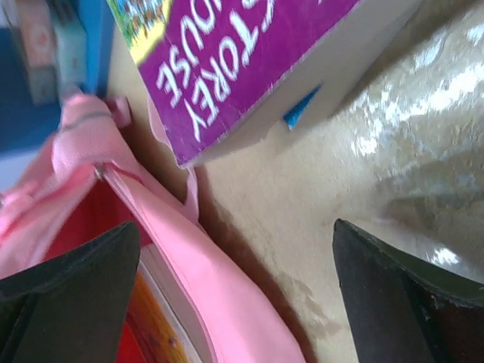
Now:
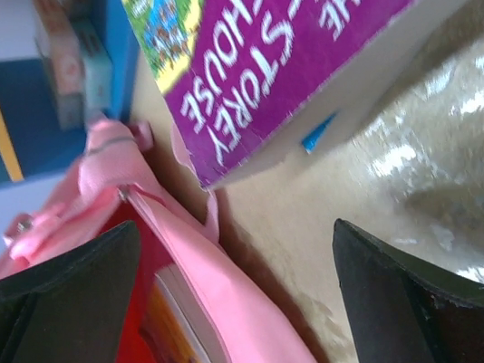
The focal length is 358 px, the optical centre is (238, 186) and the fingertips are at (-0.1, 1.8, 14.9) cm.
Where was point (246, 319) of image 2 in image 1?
[225, 298]
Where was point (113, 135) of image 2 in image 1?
[89, 110]
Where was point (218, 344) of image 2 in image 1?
[198, 323]
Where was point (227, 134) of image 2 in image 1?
[205, 108]
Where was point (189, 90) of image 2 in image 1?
[165, 61]
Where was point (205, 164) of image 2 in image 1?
[182, 140]
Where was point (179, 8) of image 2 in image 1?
out of view
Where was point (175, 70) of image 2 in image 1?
[149, 38]
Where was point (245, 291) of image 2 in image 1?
[225, 271]
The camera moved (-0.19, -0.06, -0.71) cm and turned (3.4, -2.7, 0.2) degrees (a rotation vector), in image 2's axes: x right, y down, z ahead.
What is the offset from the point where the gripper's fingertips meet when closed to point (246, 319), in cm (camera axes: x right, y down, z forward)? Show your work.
Match in image 1: (225, 298)
Lens distortion: small
With the camera's turn undone = (225, 298) rotated by (-3.4, 2.7, -0.2) degrees = (242, 322)
Parallax in x = 242 - 246 = -4 px, too small to triangulate
Depth by eye ≈ 23.3 cm
Right of the camera = (x - centre x) × depth / focal length = (246 - 238) × 23.3 / 358 = 0.5 cm
Down from the camera = (y - centre y) × depth / focal length = (319 - 186) × 23.3 / 358 = 8.7 cm
Offset = (right, down, depth) - fingertips = (0.5, 8.7, 23.3) - (-0.1, 1.8, 14.9) = (0.6, 6.9, 8.4) cm
Is that point where the fingertips would close? no
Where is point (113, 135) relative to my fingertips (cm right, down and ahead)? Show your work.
Match in image 1: (89, 110)
Lens distortion: small
With the camera's turn undone = (89, 110) rotated by (-3.4, 2.7, -0.2) degrees = (110, 134)
Parallax in x = 110 - 113 = -3 px, too small to triangulate
Depth by eye ≈ 37.5 cm
Right of the camera = (x - centre x) × depth / focal length = (113 - 238) × 37.5 / 358 = -13.1 cm
Down from the camera = (y - centre y) × depth / focal length = (135 - 186) × 37.5 / 358 = -5.3 cm
Offset = (right, down, depth) - fingertips = (-13.1, -5.3, 37.5) - (-0.1, 1.8, 14.9) = (-13.0, -7.1, 22.6) cm
Is that point where the fingertips would close? no
